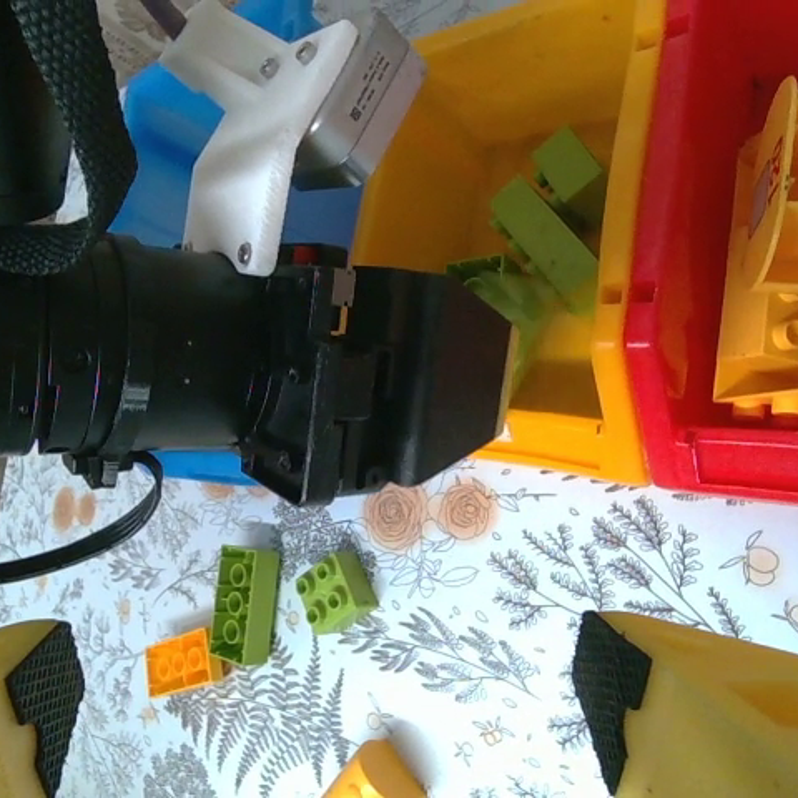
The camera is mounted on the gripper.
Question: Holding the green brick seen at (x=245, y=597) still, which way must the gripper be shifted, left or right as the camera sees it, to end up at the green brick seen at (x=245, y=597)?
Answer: Left.

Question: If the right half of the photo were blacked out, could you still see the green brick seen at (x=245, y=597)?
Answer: Yes.

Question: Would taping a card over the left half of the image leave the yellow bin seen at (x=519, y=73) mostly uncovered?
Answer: Yes.

